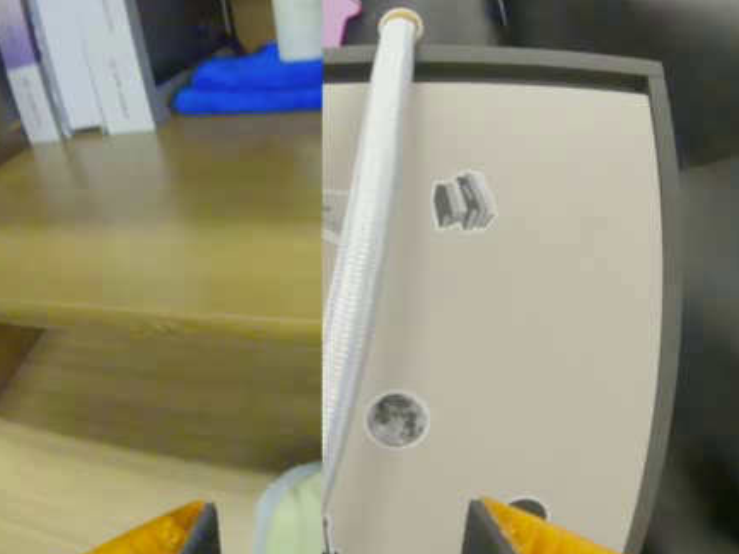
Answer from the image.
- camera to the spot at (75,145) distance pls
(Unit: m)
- 0.301 m
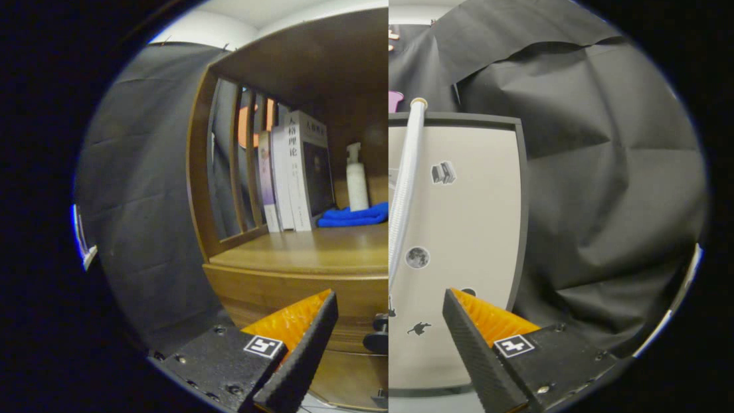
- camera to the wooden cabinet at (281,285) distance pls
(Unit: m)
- 0.213 m
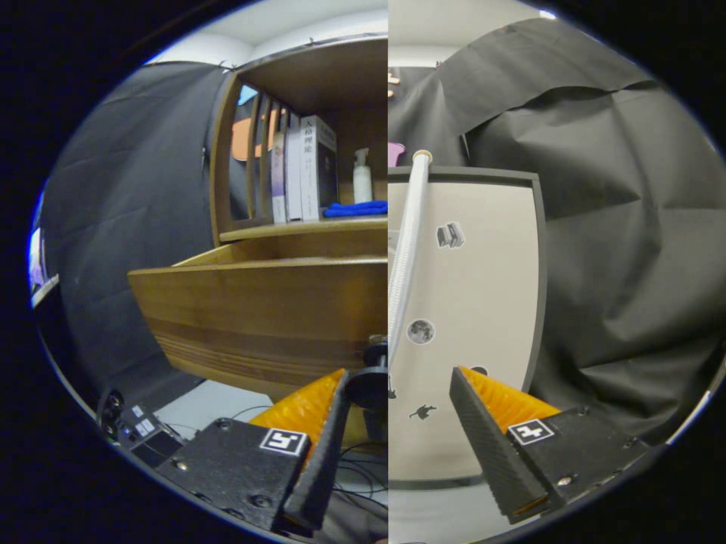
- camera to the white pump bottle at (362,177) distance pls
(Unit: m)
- 0.553 m
